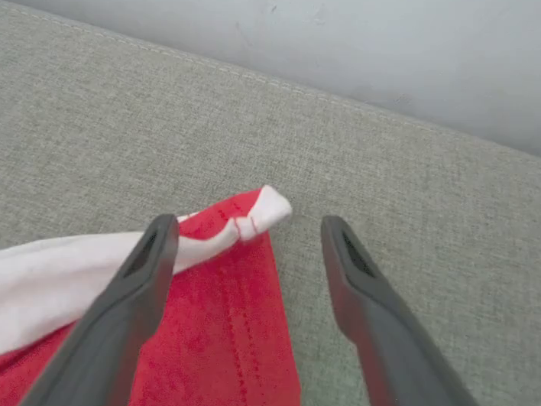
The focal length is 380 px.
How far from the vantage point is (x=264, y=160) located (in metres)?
0.179

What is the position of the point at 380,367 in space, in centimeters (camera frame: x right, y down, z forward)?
(2.1, 3.2, 7.6)

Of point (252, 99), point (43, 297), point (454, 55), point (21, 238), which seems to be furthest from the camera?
point (454, 55)

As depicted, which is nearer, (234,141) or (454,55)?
(234,141)

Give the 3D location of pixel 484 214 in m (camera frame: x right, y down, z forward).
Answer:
(0.101, 0.005, 0.182)

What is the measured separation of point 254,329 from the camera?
142 mm

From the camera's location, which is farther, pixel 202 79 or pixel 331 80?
pixel 331 80

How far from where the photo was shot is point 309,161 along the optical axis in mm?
182

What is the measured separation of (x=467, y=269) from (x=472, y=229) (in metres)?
0.020

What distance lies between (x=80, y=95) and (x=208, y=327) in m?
0.130

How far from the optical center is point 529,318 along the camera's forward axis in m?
0.166

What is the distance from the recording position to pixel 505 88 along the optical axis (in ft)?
0.878

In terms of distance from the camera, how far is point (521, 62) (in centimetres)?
24.2

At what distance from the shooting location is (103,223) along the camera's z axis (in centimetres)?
15.8

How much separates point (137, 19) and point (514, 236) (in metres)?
0.301

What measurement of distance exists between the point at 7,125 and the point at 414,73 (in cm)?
26.3

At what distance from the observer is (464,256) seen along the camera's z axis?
6.81 inches

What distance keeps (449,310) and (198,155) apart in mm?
129

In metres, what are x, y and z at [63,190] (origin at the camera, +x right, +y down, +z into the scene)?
(-0.091, -0.006, 0.161)

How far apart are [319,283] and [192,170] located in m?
0.075

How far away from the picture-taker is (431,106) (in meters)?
0.309

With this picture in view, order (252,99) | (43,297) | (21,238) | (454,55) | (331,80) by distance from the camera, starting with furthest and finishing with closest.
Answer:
(331,80) → (454,55) → (252,99) → (21,238) → (43,297)

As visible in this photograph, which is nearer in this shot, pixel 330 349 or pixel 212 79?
pixel 330 349
